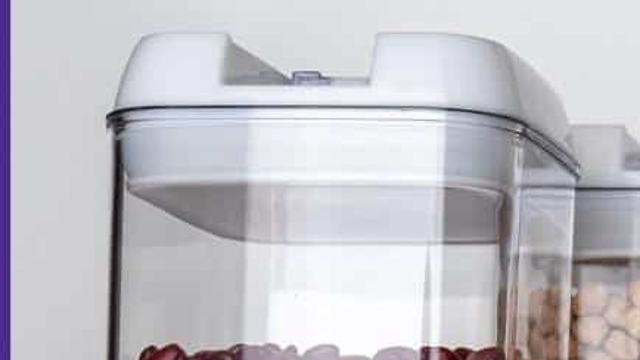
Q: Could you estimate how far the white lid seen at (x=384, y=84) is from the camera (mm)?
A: The camera is 748 millimeters from the white lid seen at (x=384, y=84).
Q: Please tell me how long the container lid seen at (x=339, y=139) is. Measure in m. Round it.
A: 0.10 meters end to end.
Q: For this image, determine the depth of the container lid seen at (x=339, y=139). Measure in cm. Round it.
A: It's 75 centimeters away.
